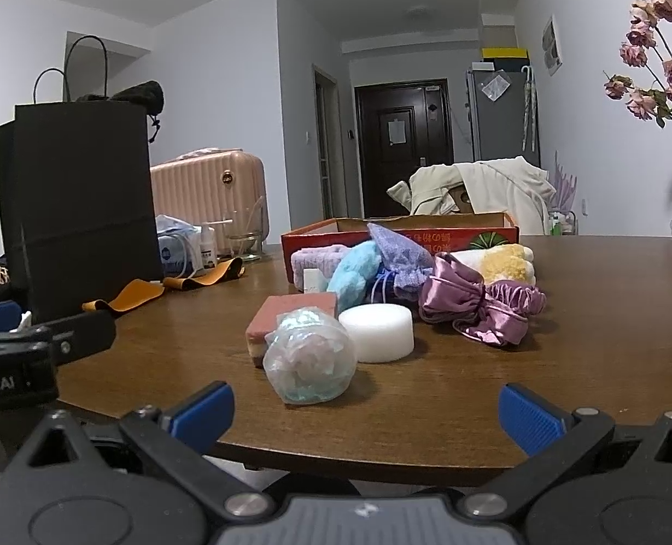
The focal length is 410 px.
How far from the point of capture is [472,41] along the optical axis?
4132mm

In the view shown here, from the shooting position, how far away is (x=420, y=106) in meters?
4.711

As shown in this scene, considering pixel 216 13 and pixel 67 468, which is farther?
pixel 216 13

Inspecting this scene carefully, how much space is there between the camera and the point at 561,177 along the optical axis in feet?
7.578

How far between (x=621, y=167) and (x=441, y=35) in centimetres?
375.1

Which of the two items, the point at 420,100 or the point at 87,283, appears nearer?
the point at 87,283

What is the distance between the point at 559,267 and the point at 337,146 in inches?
164.51

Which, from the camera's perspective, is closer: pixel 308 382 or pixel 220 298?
pixel 308 382

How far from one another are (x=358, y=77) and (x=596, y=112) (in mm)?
3865

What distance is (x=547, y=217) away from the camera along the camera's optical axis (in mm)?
1258

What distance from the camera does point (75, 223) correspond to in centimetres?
51.6

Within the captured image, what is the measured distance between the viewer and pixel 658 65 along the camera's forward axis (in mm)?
820

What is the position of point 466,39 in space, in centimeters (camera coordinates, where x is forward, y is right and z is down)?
(408.9, 148.9, -280.7)

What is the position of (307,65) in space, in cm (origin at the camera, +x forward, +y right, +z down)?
(350.8, -29.9, -196.2)

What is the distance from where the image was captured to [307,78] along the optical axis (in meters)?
3.501

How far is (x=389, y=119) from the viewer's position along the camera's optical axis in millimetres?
4855

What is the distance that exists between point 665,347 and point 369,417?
0.840 feet

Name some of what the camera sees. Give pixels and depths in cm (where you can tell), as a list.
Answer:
- tall black paper bag [77,202]: 51.7 cm
- white mesh bath puff [310,360]
- purple satin bow scrunchie [477,306]: 35.3 cm
- red cardboard box [313,237]: 56.9 cm
- pink layered sponge [269,313]
- round white sponge [377,333]: 30.7 cm
